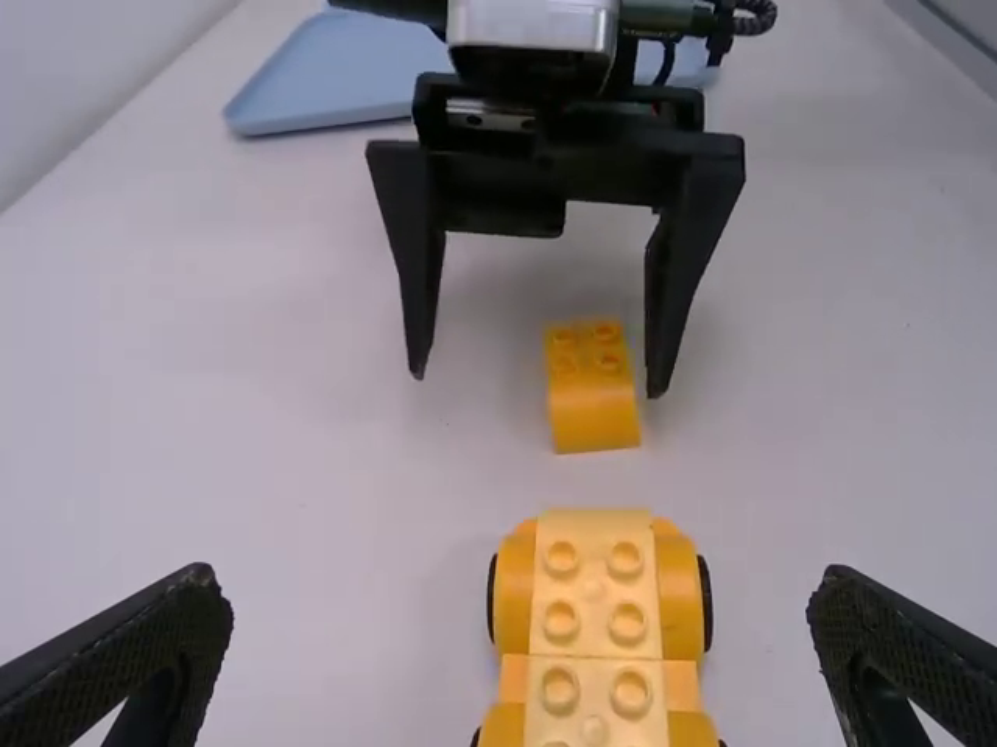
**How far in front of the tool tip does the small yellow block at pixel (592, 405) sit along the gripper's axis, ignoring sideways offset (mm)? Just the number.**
123

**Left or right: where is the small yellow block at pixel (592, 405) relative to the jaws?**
right

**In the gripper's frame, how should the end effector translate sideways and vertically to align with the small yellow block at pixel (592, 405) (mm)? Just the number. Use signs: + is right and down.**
(29, 33)

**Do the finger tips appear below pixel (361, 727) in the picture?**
no

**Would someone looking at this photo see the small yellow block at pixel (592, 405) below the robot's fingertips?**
no

